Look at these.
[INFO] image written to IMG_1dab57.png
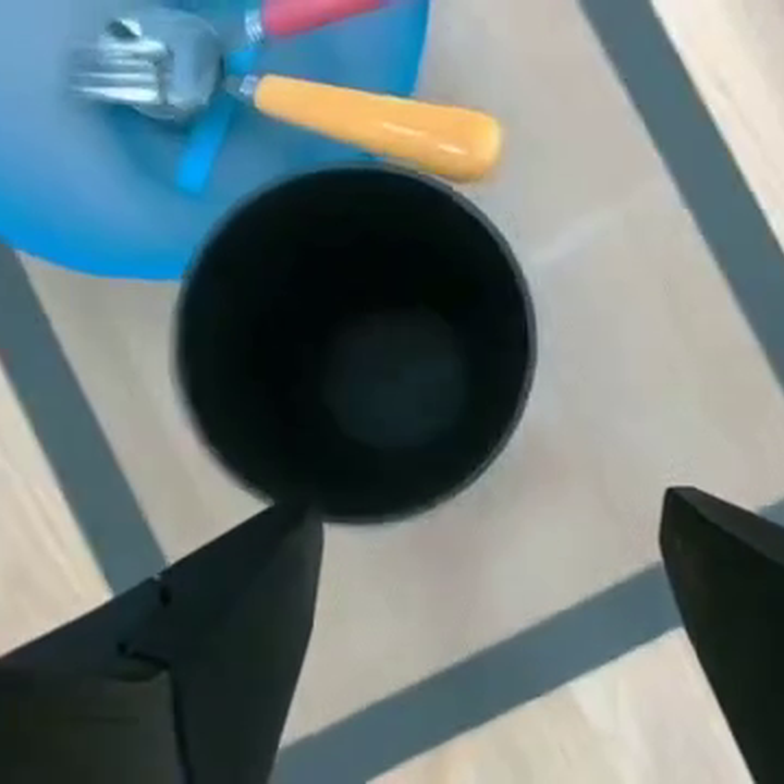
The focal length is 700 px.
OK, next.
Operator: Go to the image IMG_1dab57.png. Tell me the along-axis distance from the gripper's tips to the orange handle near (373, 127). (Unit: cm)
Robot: 10.8
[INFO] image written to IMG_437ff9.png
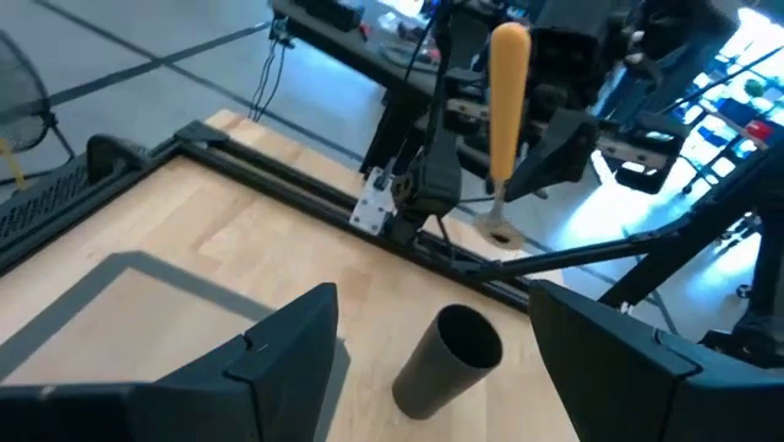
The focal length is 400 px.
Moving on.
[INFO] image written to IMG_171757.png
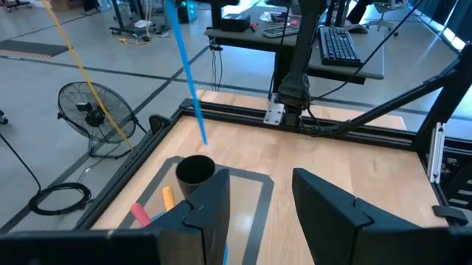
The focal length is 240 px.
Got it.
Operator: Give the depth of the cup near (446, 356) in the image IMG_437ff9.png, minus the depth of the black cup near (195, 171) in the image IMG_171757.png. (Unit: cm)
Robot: -11.9
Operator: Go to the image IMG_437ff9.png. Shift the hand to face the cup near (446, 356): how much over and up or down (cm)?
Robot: right by 3.7 and down by 18.8
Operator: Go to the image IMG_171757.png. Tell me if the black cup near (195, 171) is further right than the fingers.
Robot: no
